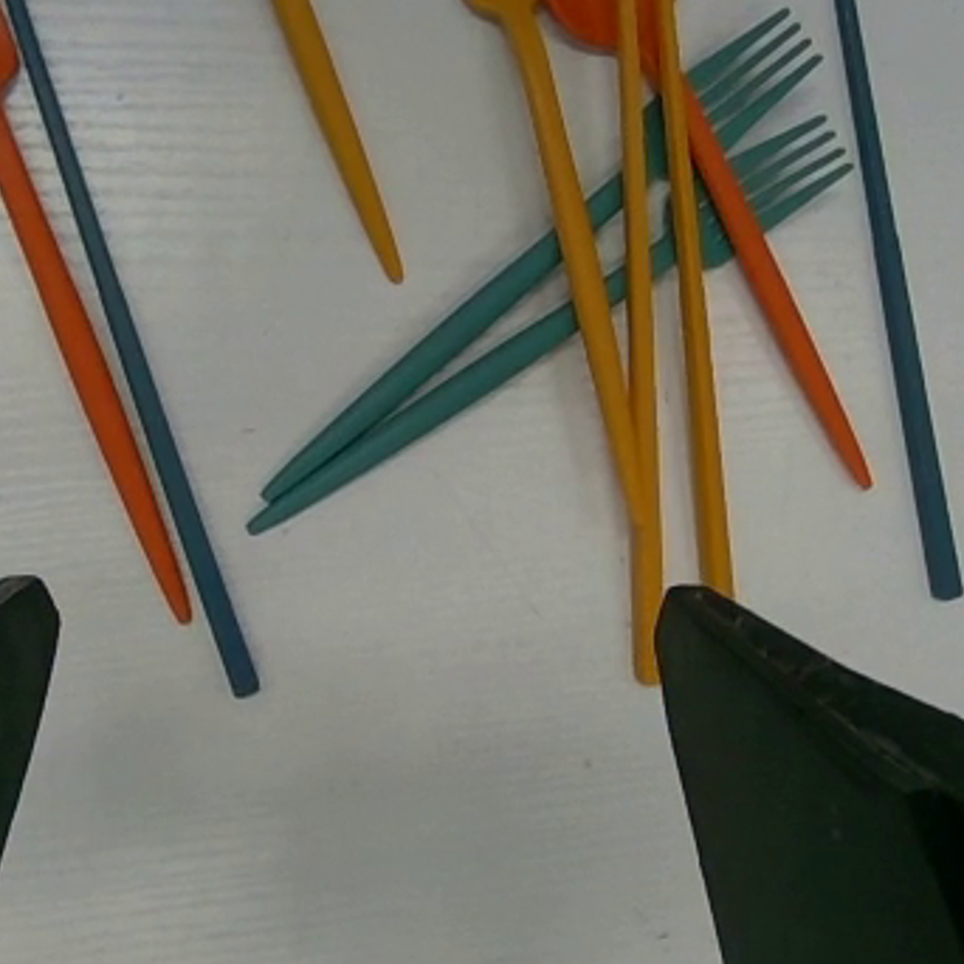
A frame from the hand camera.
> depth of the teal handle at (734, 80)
11.2 inches
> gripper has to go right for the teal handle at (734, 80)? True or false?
true
